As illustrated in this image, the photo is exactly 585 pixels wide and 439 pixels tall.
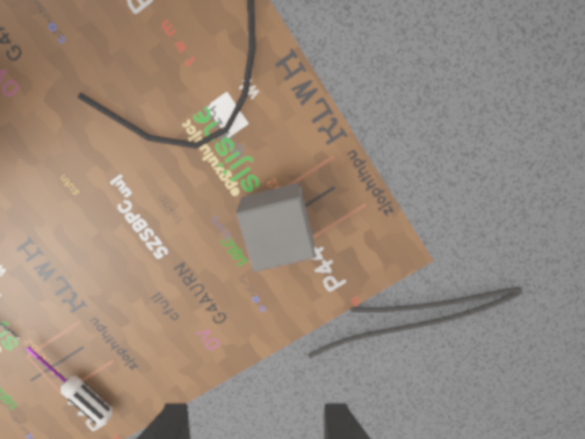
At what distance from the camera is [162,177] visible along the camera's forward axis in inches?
14.31

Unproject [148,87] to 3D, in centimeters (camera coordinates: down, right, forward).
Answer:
(-8.6, -9.5, 34.6)

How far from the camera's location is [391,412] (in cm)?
42.1

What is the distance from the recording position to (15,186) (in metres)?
0.364

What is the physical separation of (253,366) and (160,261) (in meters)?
0.109

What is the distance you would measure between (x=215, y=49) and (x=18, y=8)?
127mm

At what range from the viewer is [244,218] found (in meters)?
0.329

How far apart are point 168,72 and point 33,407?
289 mm

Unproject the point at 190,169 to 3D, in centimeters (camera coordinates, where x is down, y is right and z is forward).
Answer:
(-3.4, -7.0, 36.2)

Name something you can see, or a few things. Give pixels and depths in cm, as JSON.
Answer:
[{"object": "screwdriver", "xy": [80, 394], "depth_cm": 39.8}, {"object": "cube", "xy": [276, 227], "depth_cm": 33.1}, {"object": "bolt", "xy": [2, 325], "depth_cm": 39.3}]

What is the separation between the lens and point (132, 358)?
0.405 m

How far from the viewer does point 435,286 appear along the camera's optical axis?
38.9 centimetres

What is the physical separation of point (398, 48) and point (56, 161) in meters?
0.240

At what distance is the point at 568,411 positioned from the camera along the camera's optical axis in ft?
1.382

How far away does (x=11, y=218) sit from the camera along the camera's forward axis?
371mm
